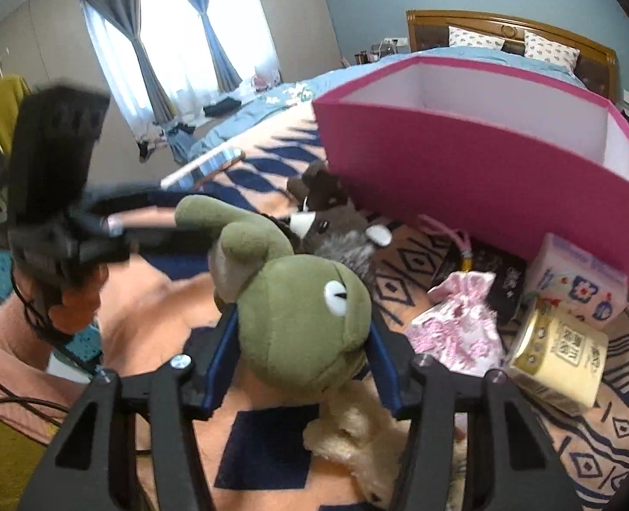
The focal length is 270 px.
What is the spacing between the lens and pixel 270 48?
1.906m

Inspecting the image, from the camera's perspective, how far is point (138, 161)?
1.664m

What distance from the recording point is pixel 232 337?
0.291 feet

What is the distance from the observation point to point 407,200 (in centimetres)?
19.1

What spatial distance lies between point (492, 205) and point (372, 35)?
277.8 centimetres

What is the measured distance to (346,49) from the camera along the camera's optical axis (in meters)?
2.224

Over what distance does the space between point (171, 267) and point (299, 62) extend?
2.687 meters

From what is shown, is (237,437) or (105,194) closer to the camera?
(237,437)

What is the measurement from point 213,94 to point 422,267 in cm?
266.5

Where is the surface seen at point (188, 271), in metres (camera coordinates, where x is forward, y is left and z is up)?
(0.240, 0.123, -0.017)

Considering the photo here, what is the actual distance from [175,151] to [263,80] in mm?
1210

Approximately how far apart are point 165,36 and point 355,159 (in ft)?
8.461

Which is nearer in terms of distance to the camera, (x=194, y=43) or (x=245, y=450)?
(x=245, y=450)

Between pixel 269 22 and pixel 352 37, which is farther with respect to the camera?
pixel 352 37

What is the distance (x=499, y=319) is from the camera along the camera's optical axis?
12.8 cm

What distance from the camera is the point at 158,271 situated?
252mm

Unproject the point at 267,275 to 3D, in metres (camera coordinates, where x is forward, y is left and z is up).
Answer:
(0.095, 0.017, -0.007)

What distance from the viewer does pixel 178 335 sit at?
19.1 centimetres

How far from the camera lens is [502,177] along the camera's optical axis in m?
0.119

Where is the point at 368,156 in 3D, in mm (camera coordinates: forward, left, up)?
(188, -41, 73)

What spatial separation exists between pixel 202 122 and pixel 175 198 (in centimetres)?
220.6

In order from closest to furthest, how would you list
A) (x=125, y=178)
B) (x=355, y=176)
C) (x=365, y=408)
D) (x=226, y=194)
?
(x=365, y=408) → (x=355, y=176) → (x=226, y=194) → (x=125, y=178)

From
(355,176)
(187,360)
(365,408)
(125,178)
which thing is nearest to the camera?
(187,360)
